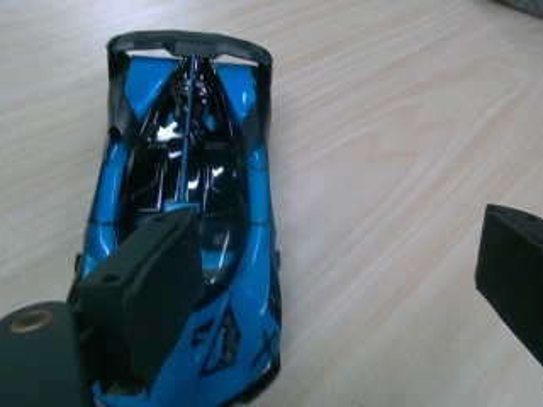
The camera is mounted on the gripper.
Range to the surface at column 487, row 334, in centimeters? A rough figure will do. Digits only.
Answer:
15
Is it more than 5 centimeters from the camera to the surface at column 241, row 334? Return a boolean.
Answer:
true
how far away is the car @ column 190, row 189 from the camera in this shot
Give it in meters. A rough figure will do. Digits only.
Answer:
0.14
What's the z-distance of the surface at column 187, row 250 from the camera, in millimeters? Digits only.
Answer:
88
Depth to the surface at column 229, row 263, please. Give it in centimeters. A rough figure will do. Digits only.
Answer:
13
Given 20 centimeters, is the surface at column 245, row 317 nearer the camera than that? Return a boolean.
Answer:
true
